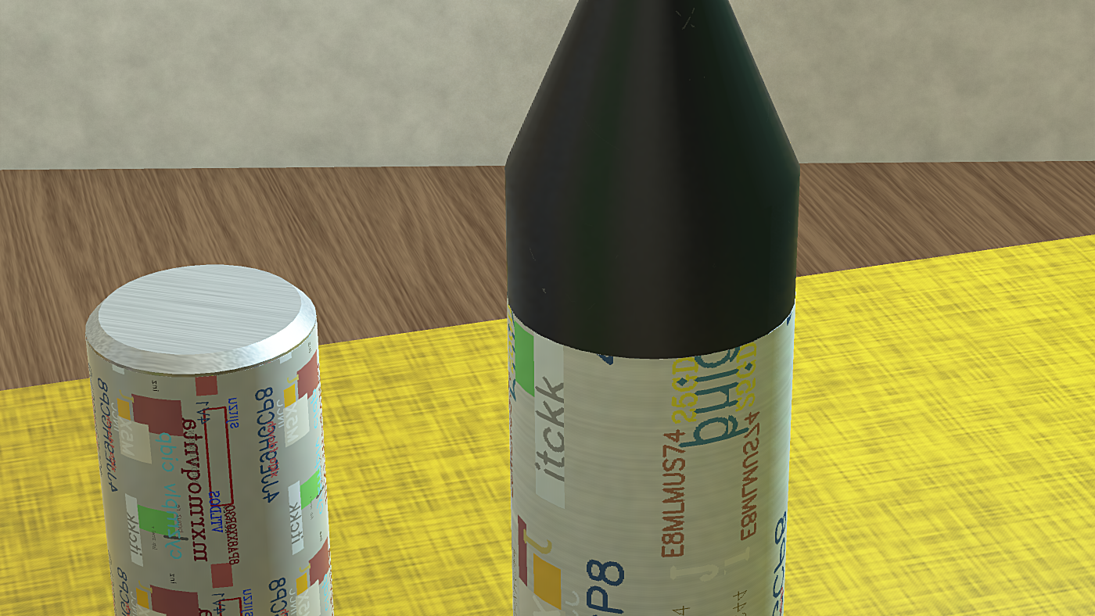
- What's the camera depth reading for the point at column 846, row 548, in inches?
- Looking through the camera, the point at column 846, row 548 is about 32.2 inches away.
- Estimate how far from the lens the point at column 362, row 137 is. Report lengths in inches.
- The point at column 362, row 137 appears at a camera distance of 121.4 inches.
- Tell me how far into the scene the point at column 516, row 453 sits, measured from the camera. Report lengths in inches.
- In camera coordinates, the point at column 516, row 453 has a depth of 25.9 inches.
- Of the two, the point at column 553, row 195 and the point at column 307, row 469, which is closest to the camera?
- Comparing how far the point at column 553, row 195 and the point at column 307, row 469 are from the camera, the nearer is the point at column 553, row 195.
